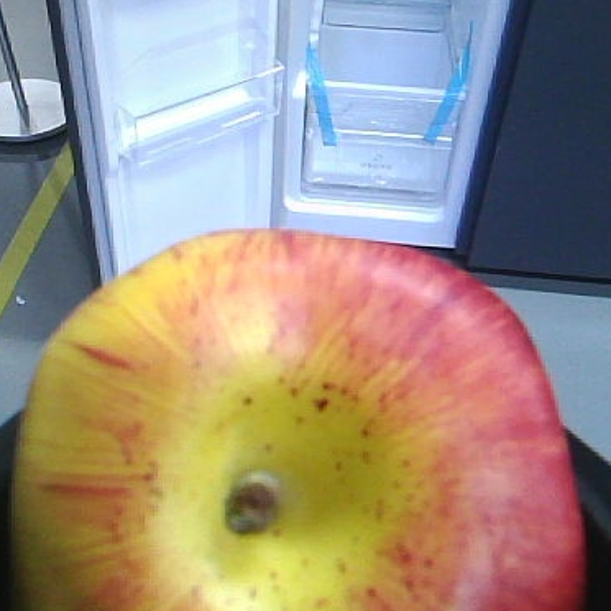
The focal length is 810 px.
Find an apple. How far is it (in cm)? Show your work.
Location: (294, 457)
Opposite edges: (17, 452), (567, 452)
Span in pixels = 567 - 17 = 550 px
Actual span ~ 5.9 cm
Distance = focal length * actual span / span in pixels = 810 * 5.9 / 550 = 8.7 cm
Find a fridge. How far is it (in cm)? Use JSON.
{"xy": [280, 51], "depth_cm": 133.6}
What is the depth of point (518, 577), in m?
0.080
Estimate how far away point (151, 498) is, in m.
0.083
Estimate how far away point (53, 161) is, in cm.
194.1
